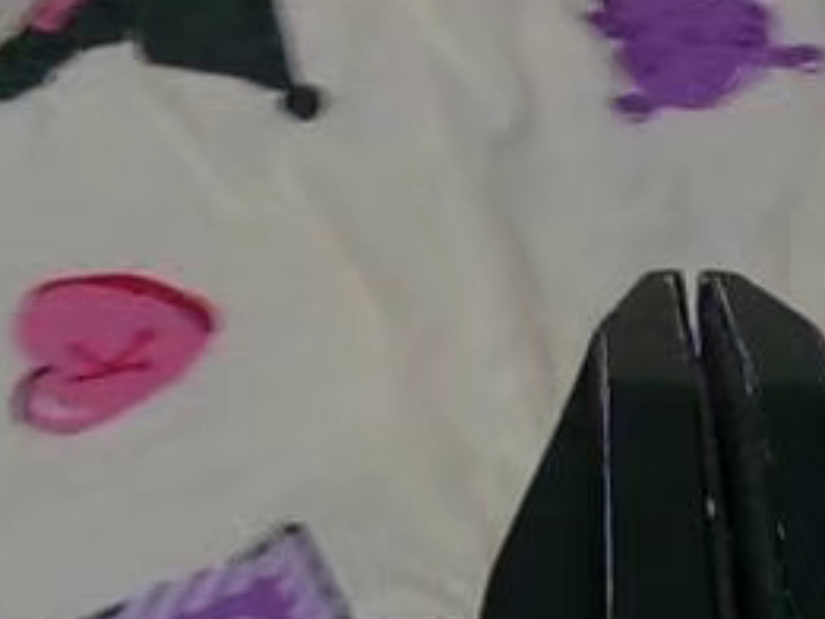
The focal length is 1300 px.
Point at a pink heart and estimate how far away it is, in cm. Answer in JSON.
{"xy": [105, 336], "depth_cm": 44.5}
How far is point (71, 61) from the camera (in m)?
0.552
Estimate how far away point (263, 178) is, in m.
0.503
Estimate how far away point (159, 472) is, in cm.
40.5
